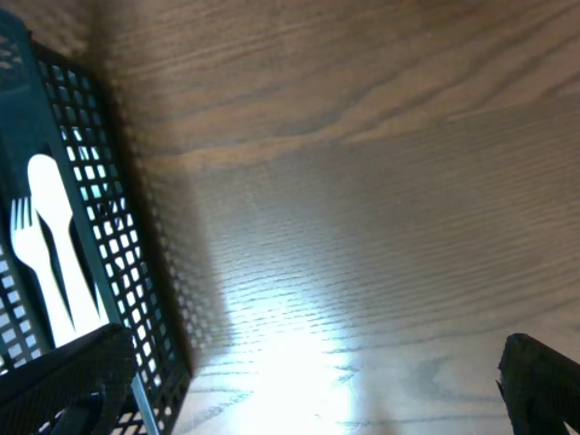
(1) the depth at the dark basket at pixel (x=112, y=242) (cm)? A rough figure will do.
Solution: 26
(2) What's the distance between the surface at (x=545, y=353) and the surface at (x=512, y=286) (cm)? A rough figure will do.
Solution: 24
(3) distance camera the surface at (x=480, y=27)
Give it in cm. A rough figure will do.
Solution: 26
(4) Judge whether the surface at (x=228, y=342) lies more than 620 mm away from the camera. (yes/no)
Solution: No.
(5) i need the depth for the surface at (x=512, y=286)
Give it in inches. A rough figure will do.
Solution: 11
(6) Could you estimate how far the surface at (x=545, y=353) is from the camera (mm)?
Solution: 76
